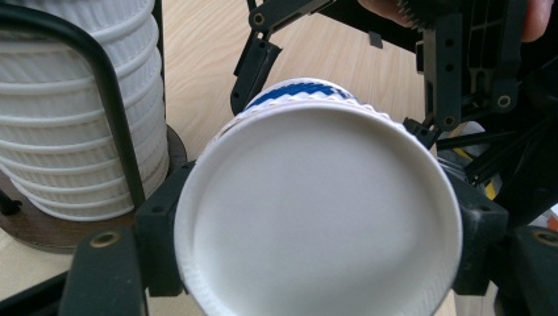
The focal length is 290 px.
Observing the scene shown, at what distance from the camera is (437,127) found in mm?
129

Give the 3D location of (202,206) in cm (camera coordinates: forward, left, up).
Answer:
(6.8, 1.8, -1.2)

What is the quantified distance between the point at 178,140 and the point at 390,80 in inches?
11.62

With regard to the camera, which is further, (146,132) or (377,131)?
(146,132)

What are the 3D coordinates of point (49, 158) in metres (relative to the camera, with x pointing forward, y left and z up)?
(0.113, 0.092, -0.001)

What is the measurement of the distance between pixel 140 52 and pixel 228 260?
0.09 m

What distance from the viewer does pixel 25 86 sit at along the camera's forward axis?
8.7cm

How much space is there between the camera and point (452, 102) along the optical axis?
12.2 centimetres

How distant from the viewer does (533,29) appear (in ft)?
0.35

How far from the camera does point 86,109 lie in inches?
3.99

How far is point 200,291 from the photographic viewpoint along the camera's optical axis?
2.82 inches

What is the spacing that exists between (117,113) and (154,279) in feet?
0.20

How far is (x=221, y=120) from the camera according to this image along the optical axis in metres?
0.25

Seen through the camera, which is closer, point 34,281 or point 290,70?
point 34,281

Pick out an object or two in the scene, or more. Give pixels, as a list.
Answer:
- black wire guide [108, 99]

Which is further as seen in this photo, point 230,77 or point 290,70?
point 290,70

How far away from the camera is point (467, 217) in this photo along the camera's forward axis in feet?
0.21
